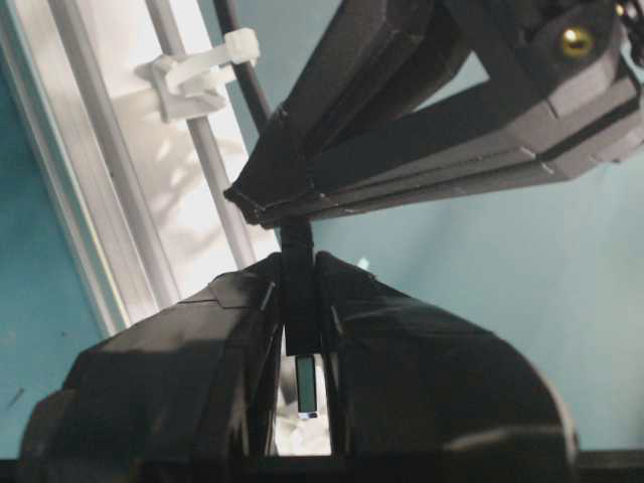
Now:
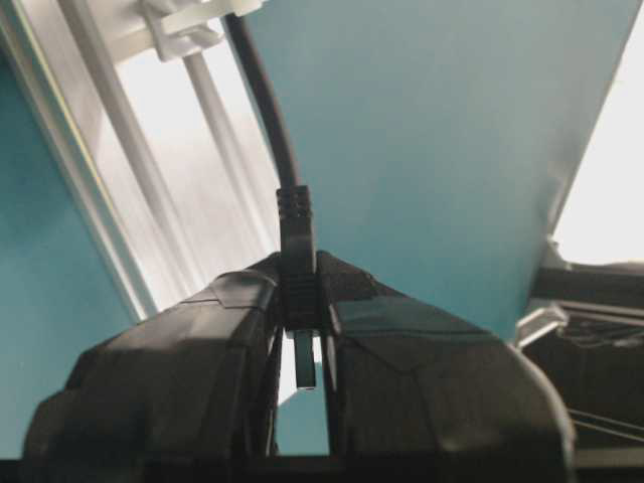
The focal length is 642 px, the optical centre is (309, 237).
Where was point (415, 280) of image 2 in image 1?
out of view
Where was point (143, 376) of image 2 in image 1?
on the gripper
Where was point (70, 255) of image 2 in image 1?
out of view
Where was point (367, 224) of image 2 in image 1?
out of view
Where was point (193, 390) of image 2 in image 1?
on the gripper
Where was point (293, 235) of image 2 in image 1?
moved
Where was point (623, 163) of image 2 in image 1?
out of view
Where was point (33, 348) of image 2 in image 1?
out of view
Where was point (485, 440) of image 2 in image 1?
on the gripper
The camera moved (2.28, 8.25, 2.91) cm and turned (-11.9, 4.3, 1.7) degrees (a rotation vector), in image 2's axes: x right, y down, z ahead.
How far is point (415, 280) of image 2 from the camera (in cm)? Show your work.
Same point in image 1: out of view, so can't triangulate
Depth ≈ 31.1 cm
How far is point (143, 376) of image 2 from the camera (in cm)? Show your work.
Same point in image 1: it moves with the camera, so can't triangulate
Depth ≈ 8.3 cm
